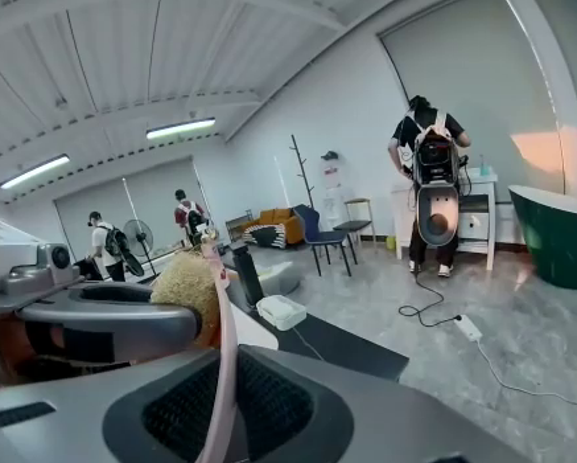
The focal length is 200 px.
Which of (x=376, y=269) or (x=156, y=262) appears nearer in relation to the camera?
(x=376, y=269)

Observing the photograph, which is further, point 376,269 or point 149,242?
point 149,242

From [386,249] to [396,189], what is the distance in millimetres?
866

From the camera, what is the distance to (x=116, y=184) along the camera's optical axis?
10.801 ft

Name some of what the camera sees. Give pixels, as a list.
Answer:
- round pink plate [227,372]

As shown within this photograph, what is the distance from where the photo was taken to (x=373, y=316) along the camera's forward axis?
1455mm

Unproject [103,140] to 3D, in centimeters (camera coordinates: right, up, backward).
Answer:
(-305.2, 170.2, -238.6)

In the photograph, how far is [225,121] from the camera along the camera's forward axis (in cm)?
401.5

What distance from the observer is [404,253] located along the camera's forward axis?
220.8 cm

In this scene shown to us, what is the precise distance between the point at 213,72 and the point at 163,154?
2428mm

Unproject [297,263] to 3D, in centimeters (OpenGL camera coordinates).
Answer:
(13.5, -44.3, -277.7)

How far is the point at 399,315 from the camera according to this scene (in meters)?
1.387

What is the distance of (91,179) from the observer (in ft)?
9.518

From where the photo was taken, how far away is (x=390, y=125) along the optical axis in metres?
2.280

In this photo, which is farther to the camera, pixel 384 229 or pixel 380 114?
pixel 384 229

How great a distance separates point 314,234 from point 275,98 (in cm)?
265.6

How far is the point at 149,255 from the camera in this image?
12.315 ft

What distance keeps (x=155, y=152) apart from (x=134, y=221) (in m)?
1.661
